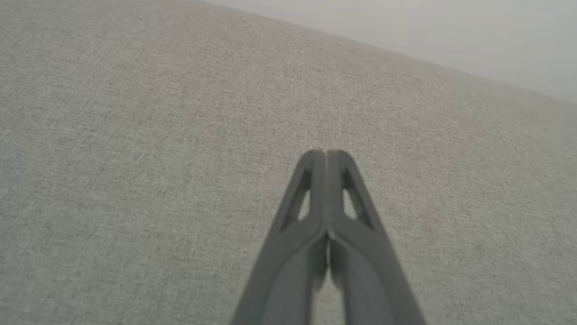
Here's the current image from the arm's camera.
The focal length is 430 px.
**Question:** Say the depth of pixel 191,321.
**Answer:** The camera is 202 millimeters from pixel 191,321.

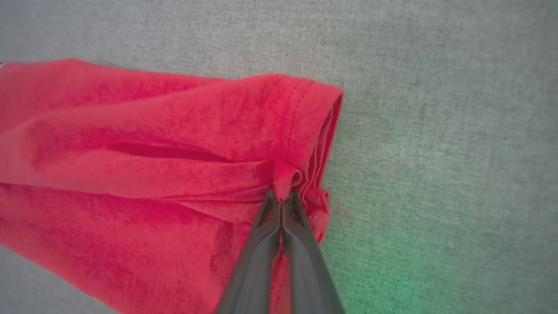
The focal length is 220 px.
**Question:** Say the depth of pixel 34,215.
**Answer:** The camera is 122 millimeters from pixel 34,215.

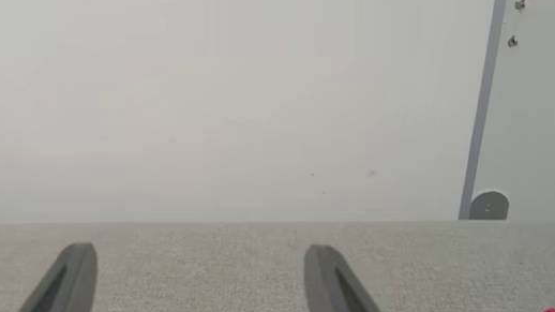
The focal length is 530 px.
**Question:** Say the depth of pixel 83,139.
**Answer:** The camera is 602 millimeters from pixel 83,139.

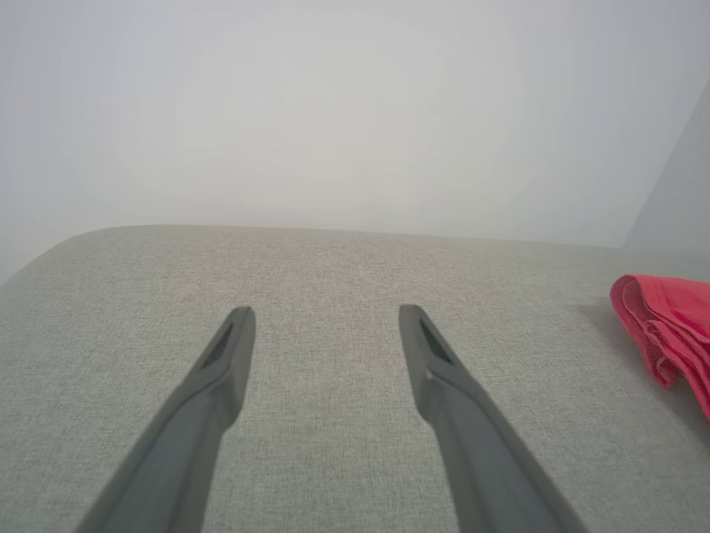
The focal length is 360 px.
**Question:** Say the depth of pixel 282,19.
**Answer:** The camera is 501 millimeters from pixel 282,19.

